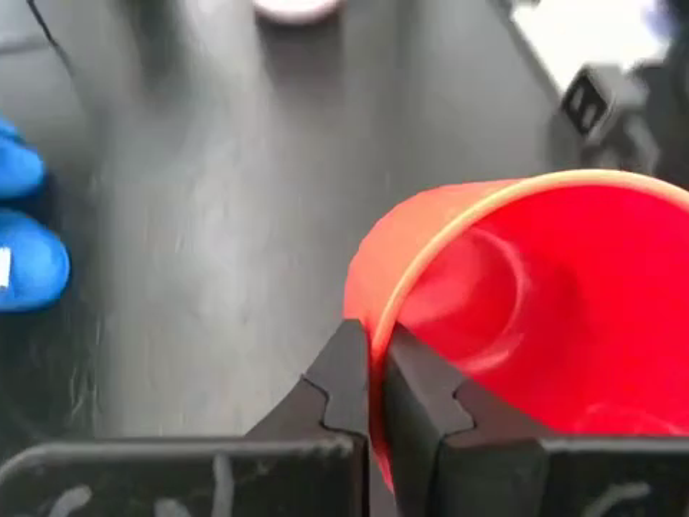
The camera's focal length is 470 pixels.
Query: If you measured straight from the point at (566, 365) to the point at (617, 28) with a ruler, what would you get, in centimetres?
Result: 77.9 centimetres
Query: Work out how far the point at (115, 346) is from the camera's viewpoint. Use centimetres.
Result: 27.8 centimetres
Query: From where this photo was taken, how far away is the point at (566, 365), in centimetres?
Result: 15.1 centimetres
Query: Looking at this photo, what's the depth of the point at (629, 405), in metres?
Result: 0.129 metres
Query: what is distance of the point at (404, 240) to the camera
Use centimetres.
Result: 10.4 centimetres
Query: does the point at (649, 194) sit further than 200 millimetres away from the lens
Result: No
